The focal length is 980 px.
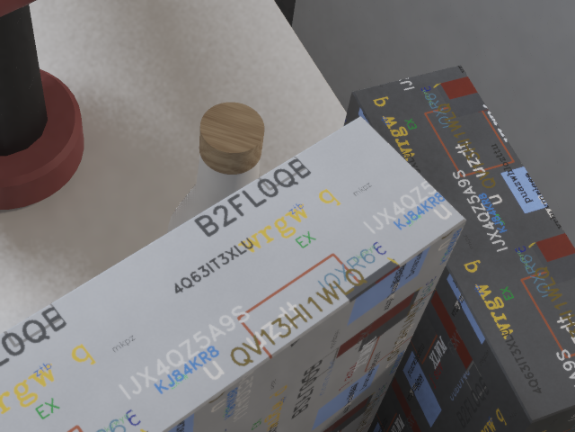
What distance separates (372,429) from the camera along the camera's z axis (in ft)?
2.021

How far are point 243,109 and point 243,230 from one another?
0.134 meters

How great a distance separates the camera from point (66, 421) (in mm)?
297

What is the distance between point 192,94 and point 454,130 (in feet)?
1.034

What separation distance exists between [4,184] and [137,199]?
0.308ft

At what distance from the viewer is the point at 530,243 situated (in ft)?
1.512

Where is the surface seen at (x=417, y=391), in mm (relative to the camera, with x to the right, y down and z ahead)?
(70, 94, 526)

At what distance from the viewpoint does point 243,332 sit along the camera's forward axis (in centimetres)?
31.9

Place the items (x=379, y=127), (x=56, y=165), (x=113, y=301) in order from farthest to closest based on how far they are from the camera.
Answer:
(x=56, y=165)
(x=379, y=127)
(x=113, y=301)

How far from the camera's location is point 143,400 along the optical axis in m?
0.303

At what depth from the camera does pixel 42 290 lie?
657 millimetres

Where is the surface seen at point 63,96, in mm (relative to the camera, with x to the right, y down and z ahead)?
(-161, -85, 703)

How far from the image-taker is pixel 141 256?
331 millimetres

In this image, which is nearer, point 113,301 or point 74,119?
point 113,301

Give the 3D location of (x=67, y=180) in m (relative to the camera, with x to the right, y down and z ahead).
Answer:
(-0.157, -0.025, 0.700)

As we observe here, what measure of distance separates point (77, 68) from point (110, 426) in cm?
51.1

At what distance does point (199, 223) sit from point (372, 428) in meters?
0.316

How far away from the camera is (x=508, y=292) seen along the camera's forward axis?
0.445 metres

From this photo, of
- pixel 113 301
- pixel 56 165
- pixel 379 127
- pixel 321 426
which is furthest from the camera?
pixel 56 165

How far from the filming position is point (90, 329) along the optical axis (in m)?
0.314

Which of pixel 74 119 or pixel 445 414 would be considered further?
pixel 74 119

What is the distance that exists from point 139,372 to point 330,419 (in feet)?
0.514
